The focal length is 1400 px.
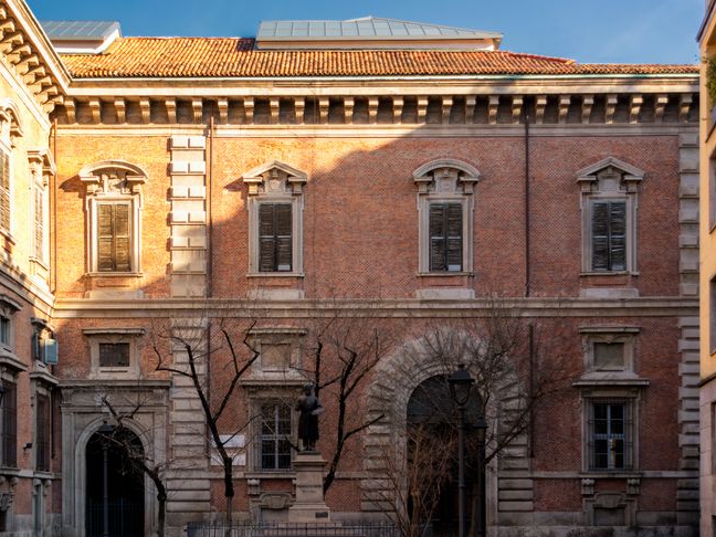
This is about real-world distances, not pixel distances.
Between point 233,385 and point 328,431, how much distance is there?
13.9 ft

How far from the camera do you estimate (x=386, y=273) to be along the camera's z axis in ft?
141

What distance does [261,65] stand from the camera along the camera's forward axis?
149ft

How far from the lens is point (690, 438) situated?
138 feet

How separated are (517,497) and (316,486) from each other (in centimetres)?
1108

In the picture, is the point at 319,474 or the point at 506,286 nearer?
the point at 319,474

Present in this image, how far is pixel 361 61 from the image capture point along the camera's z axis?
46268 mm

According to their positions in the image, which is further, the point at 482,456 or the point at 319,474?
the point at 482,456

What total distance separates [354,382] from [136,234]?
26.7 feet

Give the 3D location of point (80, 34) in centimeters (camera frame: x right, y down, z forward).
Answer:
(-948, -798, 4773)

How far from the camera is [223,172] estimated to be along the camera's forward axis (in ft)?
142

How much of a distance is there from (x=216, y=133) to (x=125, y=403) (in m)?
8.79

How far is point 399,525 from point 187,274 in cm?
1559

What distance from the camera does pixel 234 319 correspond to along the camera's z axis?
42.2 metres

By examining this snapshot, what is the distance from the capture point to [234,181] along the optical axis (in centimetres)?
4316

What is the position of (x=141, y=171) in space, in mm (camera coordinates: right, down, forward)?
(-6661, -2985, 43125)

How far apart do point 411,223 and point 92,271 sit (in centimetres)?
988

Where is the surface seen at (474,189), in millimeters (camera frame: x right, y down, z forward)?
(3569, -2420, 43330)

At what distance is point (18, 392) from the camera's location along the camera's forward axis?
124 ft

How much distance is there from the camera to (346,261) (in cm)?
4285

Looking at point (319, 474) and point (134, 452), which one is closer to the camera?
point (319, 474)
